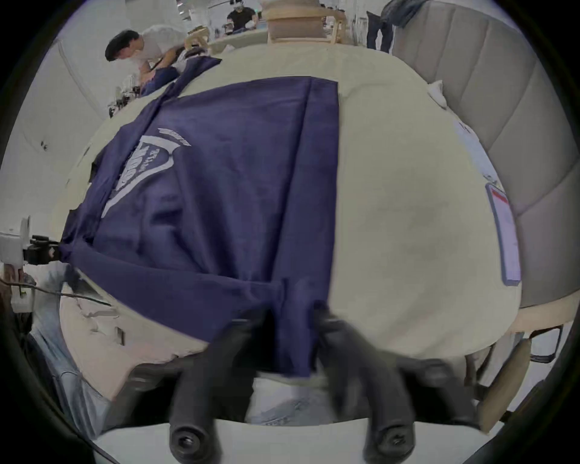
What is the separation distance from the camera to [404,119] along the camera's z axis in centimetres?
20.5

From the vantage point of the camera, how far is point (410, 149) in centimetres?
18.6

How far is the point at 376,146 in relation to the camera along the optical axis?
0.635 feet

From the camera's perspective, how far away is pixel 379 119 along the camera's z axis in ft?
0.679

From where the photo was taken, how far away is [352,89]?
235 millimetres

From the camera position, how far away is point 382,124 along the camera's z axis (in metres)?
0.203

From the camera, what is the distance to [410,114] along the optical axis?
0.210 meters

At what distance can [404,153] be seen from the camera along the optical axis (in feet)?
0.607

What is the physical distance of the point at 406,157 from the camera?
0.183 metres
